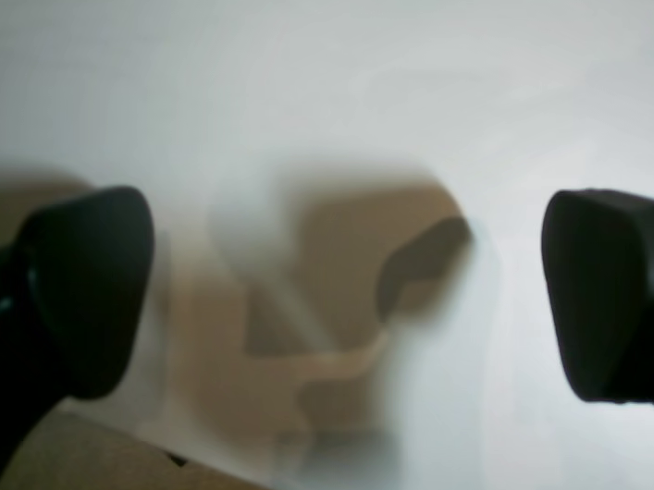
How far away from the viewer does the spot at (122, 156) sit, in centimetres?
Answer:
14.5 cm
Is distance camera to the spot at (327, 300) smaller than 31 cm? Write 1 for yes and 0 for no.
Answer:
1
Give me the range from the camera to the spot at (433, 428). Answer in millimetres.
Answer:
139 mm
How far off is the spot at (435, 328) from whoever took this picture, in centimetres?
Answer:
14.0 cm
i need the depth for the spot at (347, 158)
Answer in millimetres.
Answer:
142 mm
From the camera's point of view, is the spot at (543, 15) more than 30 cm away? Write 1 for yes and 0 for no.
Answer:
0
